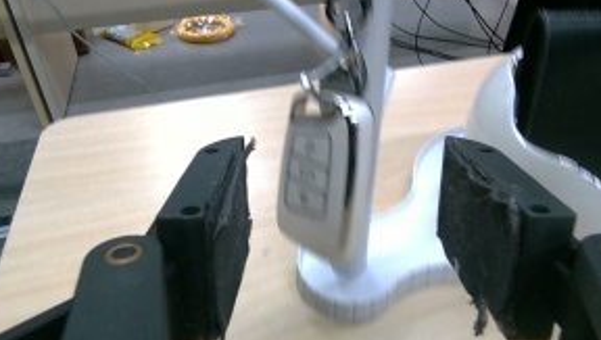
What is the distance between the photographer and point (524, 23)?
4.467 feet

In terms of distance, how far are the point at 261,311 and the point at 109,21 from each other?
4.367 feet

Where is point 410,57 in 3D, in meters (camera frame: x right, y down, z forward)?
(0.438, -0.451, 1.777)

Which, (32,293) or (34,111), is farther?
(34,111)

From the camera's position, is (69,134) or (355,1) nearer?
(355,1)

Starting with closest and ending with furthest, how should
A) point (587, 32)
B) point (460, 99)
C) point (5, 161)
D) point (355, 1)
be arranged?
point (355, 1)
point (587, 32)
point (460, 99)
point (5, 161)

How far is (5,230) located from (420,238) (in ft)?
3.844

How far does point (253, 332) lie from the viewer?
0.776 feet

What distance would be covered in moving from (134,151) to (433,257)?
23.8 cm

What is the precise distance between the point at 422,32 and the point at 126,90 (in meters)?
1.211

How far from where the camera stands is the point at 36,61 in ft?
4.491

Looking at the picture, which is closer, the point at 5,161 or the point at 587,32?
the point at 587,32

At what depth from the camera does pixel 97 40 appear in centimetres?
205.7

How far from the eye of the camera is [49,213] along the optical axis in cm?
30.4

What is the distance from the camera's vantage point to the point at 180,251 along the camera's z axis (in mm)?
70

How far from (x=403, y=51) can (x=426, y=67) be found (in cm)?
141.3

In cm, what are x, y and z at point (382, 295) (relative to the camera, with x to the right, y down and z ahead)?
(4.3, 6.4, 23.7)

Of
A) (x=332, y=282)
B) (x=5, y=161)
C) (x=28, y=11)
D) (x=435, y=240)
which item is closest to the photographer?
(x=332, y=282)

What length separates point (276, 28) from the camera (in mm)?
2175

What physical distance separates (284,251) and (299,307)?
4.1 centimetres

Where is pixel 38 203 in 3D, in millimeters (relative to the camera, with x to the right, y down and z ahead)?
(-177, 22, 311)

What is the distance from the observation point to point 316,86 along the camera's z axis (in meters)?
0.175

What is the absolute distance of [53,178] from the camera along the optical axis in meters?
0.331
